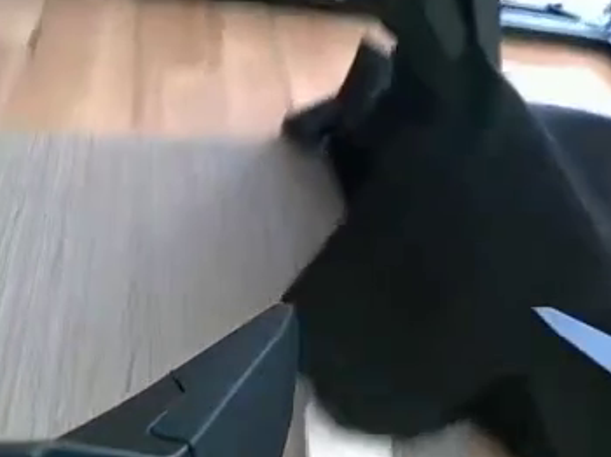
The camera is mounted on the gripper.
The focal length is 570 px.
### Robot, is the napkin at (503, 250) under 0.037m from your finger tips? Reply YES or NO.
NO

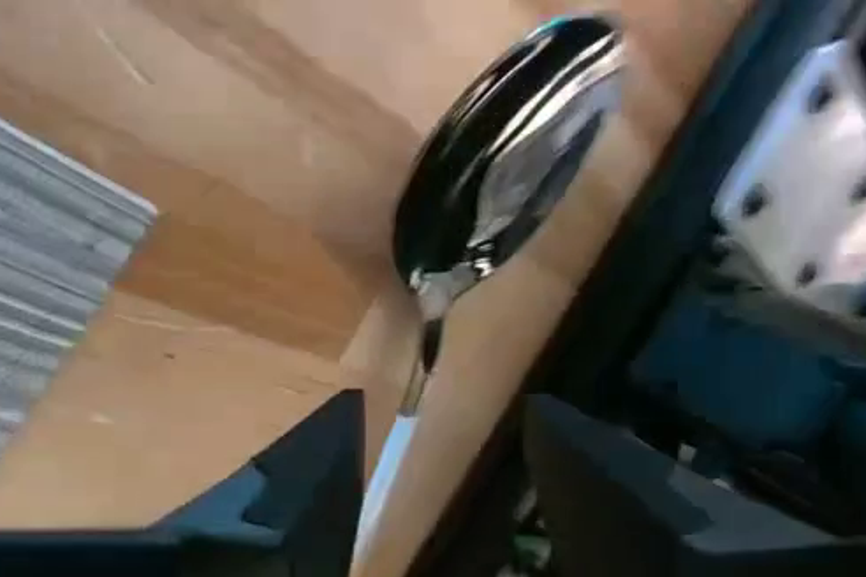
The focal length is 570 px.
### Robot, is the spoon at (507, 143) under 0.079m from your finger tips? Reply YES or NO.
YES

